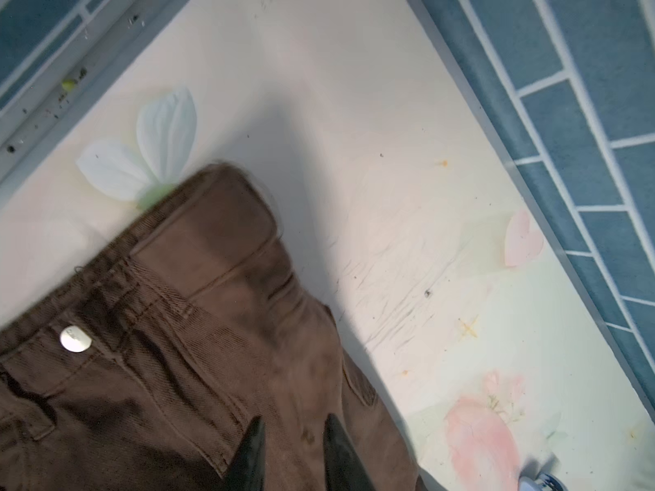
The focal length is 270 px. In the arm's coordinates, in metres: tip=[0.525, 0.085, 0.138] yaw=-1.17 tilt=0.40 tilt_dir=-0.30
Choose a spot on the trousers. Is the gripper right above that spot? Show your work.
Trousers: at (113, 393)
Where the gripper would land: (247, 310)
Gap right in the picture ≈ -0.093 m
Gap up in the picture ≈ -0.044 m
Picture right, in the arm's axes = (cos(yaw), sin(yaw)) = (cos(-1.17), sin(-1.17)) = (0.390, -0.921)
Picture up, in the arm's axes = (-sin(yaw), cos(yaw)) = (0.921, 0.390)
Move = gap right · picture right + gap up · picture up = -0.093 · (0.390, -0.921) + (-0.044) · (0.921, 0.390) = (-0.077, 0.068) m
Goal = tip + move = (0.525, 0.085) + (-0.077, 0.068) = (0.448, 0.153) m
Length of the move = √((-0.077)² + 0.068²) = 0.103 m
Lined up (within 0.02 m)? 0.103 ≥ 0.02, so no
